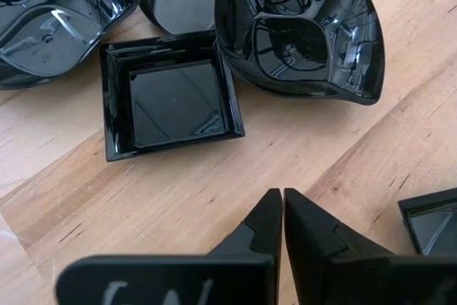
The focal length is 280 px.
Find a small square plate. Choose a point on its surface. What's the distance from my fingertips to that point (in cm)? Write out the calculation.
Where the fingertips would meet: at (284, 203), depth ≈ 11.0 cm
Small square plate: at (173, 109), depth ≈ 14.3 cm
Ahead = object depth − fingertip depth = 14.3 − 11.0 = 3.3 cm
Right of the fingertips ≈ -5.5 cm
Down from the fingertips ≈ -4.3 cm
Straight-line distance = √(ahead² + right² + down²) = √(3.3² + (-5.5)² + (-4.3)²) = 7.7 cm
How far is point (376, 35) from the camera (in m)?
0.137
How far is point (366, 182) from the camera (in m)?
0.141
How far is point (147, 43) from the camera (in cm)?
14.5
